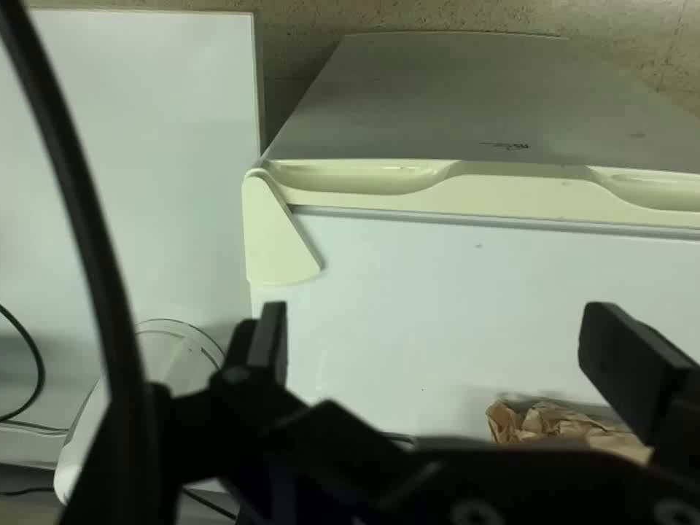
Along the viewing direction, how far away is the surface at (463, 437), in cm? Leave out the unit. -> 58.8
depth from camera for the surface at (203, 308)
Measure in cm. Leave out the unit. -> 71.5
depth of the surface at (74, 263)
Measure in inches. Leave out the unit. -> 27.7
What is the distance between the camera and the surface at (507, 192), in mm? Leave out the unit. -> 447
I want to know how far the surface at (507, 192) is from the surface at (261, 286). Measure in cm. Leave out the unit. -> 24.2
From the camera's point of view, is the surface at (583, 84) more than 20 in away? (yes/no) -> Yes.
